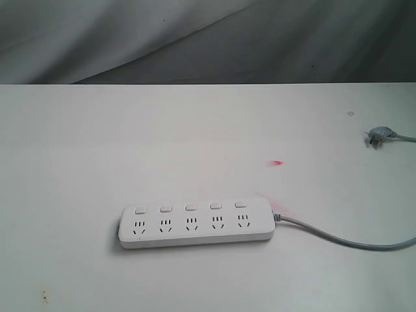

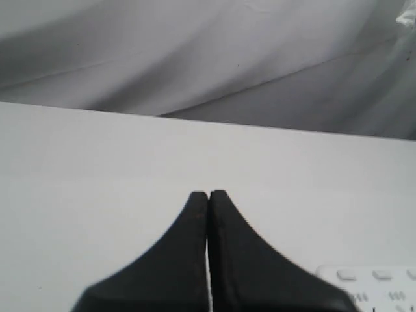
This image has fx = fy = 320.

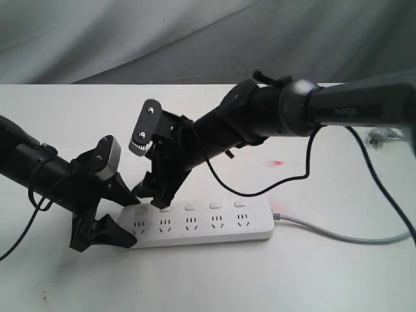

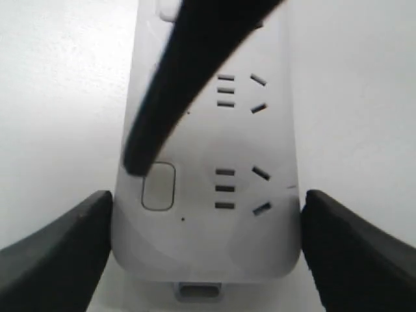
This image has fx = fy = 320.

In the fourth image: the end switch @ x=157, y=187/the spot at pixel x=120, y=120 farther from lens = spot at pixel x=120, y=120
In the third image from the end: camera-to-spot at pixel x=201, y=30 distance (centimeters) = 84.2
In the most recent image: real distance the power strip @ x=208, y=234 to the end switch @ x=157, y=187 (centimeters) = 2.4
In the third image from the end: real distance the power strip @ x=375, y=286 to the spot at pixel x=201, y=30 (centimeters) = 70.5
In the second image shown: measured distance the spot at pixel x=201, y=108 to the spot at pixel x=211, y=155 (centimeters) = 40.9
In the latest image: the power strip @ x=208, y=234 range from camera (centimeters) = 11.1
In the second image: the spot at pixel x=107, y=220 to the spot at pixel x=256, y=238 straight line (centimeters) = 35.4
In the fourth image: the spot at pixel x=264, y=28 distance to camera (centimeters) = 14.5
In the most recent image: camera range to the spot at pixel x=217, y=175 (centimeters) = 11.8
